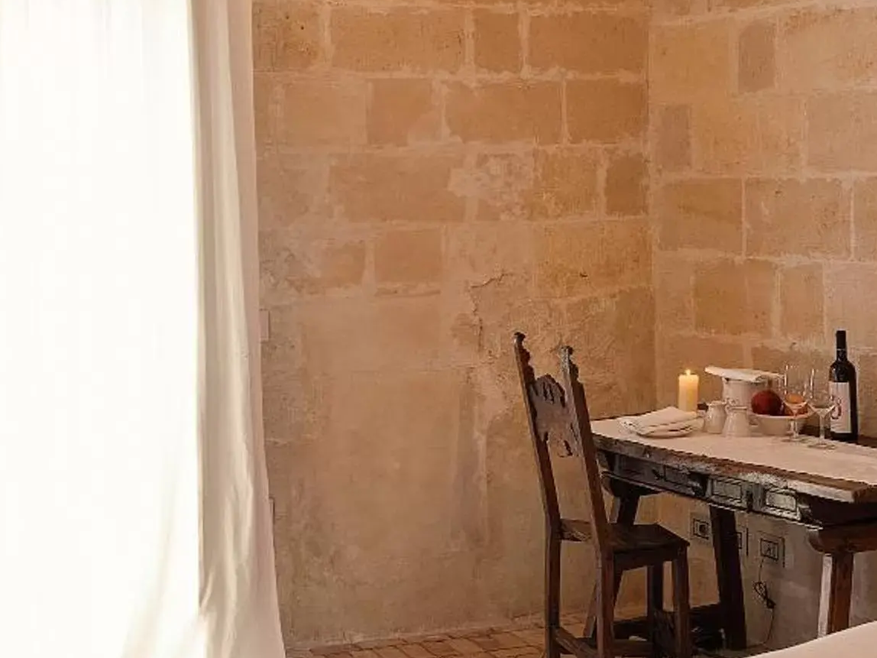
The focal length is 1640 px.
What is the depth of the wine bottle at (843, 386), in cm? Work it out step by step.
Endpoints: (841, 329), (841, 440)
Real span ≈ 30.8 cm
Span in pixels = 440 - 329 = 111 px
Distance from the camera = focal length · real span / span in pixels = 1640 · 30.8 / 111 = 455.1 cm
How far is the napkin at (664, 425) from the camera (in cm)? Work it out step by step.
Endpoints: (627, 424), (704, 420)
Real span ≈ 22.2 cm
Span in pixels = √((704 - 627)² + (424 - 420)²) = 77 px
Distance from the camera = focal length · real span / span in pixels = 1640 · 22.2 / 77 = 472.8 cm
